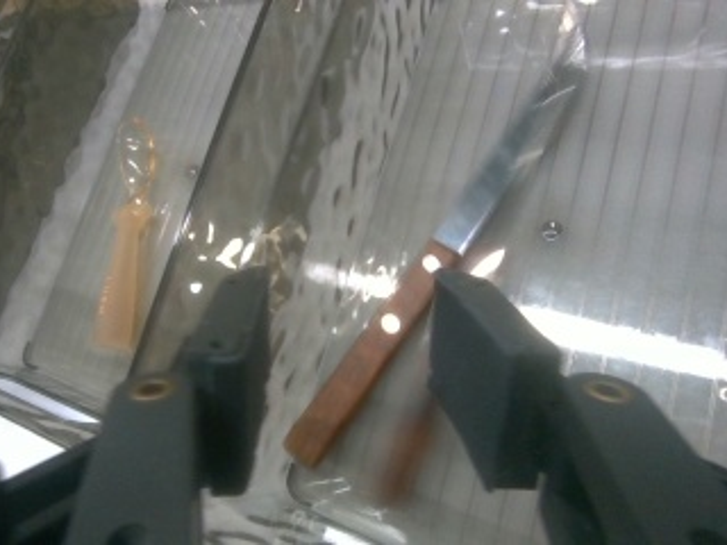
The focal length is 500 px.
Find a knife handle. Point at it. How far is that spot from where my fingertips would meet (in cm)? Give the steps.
Where the fingertips would meet: at (347, 301), depth ≈ 11.2 cm
Knife handle: at (330, 412), depth ≈ 18.8 cm
Ahead = object depth − fingertip depth = 18.8 − 11.2 = 7.6 cm
Right of the fingertips ≈ 0.0 cm
Down from the fingertips ≈ 4.6 cm
Distance = √(ahead² + right² + down²) = √(7.6² + 0.0² + 4.6²) = 8.9 cm
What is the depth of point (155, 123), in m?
0.297
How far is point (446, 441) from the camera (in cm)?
18.2
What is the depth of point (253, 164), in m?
0.189
